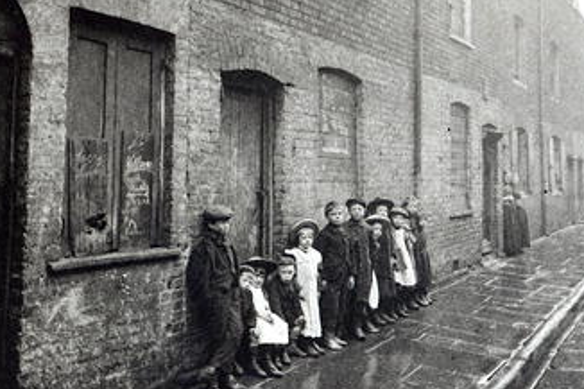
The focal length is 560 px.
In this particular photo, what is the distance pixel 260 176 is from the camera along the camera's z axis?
21.0ft

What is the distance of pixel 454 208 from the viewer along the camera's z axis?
10.5 m

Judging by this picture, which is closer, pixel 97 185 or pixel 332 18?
pixel 97 185

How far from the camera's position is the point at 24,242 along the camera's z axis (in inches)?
157

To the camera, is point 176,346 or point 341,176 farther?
point 341,176

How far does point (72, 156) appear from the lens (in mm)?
4435

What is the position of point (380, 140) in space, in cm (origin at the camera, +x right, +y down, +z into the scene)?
(135, -82, 834)

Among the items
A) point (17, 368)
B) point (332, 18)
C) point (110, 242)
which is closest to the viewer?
point (17, 368)

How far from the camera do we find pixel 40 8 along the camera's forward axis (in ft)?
13.1

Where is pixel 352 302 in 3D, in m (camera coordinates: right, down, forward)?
(0.72, 1.27, 6.58)

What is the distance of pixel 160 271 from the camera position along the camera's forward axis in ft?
16.0

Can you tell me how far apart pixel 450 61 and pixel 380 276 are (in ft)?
17.3

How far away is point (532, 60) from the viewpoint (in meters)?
15.5

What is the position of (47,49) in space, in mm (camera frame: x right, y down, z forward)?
(-1761, -1053, 4065)

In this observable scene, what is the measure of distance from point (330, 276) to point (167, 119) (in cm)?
251

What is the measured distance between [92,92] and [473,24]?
9412mm

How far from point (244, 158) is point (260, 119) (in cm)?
53

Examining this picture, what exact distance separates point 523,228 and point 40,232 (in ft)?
39.1

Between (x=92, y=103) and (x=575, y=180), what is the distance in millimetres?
19913

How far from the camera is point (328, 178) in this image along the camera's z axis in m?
7.29

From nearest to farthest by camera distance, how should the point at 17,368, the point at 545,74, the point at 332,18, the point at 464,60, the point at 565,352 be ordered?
the point at 17,368 → the point at 565,352 → the point at 332,18 → the point at 464,60 → the point at 545,74

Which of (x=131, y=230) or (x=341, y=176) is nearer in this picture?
(x=131, y=230)

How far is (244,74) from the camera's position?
19.7 ft
